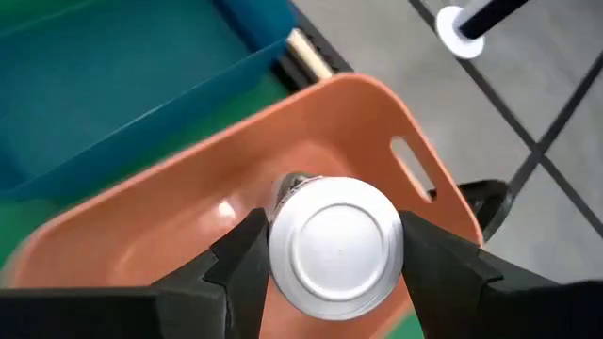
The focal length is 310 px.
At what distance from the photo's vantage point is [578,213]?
1.534 m

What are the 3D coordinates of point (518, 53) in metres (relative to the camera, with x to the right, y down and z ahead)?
(1.170, -0.653, 1.666)

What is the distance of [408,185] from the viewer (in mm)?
210

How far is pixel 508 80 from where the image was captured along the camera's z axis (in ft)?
5.207

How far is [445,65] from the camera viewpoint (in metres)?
1.477

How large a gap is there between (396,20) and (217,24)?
1.435 meters

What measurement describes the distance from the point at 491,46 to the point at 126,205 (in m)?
1.932

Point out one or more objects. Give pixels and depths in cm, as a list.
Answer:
- white-capped jar [335,242]: 9.2 cm
- orange bin [396,122]: 19.3 cm

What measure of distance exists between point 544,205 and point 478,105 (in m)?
0.584

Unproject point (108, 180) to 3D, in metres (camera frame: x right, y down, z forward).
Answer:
(-0.129, 0.006, 0.197)

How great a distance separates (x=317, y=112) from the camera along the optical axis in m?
0.207

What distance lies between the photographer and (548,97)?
1.657 meters

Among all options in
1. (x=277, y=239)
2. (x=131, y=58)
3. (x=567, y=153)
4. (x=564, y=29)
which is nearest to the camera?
(x=277, y=239)

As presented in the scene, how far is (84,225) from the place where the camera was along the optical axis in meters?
0.135

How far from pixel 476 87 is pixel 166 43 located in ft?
5.331

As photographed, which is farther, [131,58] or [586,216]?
[586,216]

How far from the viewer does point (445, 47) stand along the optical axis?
1.504 metres

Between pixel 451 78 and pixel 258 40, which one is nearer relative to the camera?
pixel 258 40
